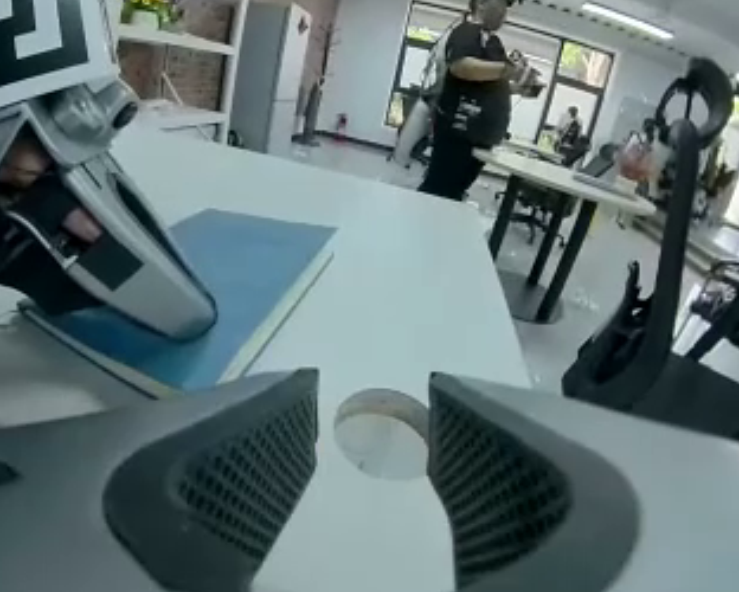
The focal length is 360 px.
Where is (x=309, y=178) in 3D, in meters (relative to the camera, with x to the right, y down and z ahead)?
(-0.101, -0.190, 0.559)

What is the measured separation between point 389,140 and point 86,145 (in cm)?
541.8

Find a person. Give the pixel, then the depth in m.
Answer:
(467, 105), 1.601 m

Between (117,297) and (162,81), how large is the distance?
2675 millimetres

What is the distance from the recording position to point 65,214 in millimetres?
119

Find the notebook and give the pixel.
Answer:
(230, 271)

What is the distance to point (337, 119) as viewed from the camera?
494.6 cm

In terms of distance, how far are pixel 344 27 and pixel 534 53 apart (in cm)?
285.8

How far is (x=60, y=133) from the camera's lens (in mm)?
108

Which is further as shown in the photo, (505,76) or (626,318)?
(505,76)

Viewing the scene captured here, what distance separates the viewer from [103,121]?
13.2 cm

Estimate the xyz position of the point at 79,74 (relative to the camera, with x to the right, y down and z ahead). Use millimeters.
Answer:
(-112, -76, 95)

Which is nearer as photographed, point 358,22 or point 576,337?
point 576,337

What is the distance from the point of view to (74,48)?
0.295 ft

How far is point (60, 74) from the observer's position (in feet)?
0.297

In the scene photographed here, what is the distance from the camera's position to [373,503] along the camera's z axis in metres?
0.157

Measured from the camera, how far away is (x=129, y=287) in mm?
146

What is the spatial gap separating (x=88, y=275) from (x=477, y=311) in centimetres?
28.2

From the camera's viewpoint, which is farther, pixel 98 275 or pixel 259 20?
pixel 259 20
